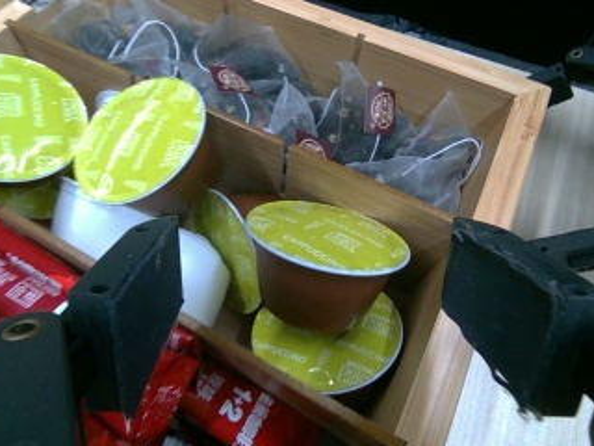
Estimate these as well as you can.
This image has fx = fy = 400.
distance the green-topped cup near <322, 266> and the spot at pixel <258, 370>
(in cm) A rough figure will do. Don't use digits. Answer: three centimetres
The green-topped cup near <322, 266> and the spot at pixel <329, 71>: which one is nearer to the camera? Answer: the green-topped cup near <322, 266>
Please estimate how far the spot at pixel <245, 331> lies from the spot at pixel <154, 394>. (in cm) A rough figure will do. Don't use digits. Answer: six centimetres
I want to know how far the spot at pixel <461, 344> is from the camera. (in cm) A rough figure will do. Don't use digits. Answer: eleven centimetres
